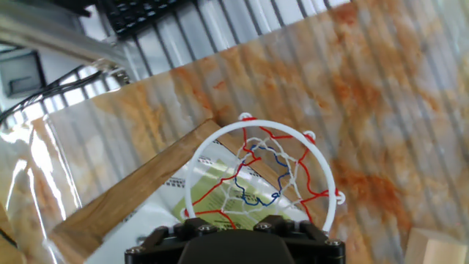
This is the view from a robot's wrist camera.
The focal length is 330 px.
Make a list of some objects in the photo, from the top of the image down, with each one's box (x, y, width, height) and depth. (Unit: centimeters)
1. metal pole: [0, 1, 130, 69]; 32.0 cm
2. wooden box: [49, 120, 229, 144]; 26.0 cm
3. clear plastic bag: [86, 142, 222, 122]; 35.1 cm
4. green paper packet: [172, 159, 117, 71]; 39.9 cm
5. light wooden block: [405, 228, 63, 36]; 50.7 cm

